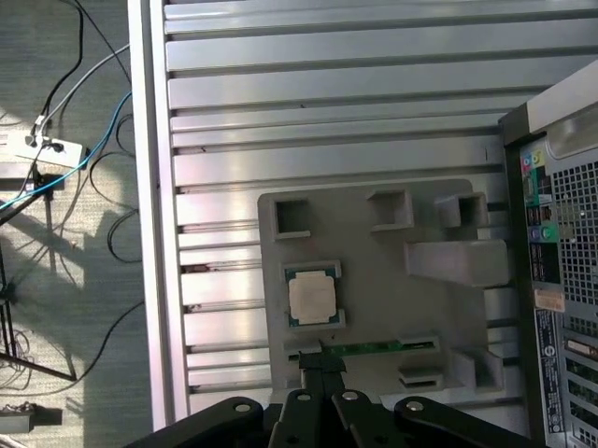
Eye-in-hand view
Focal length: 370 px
How far is the grey plastic holder at x=463, y=209 from where the picture was taken? No need to be exact. Don't use digits.
thirty-five centimetres

The grey plastic holder at x=463, y=209: how wide? No need to be exact. Don't use digits.
four centimetres

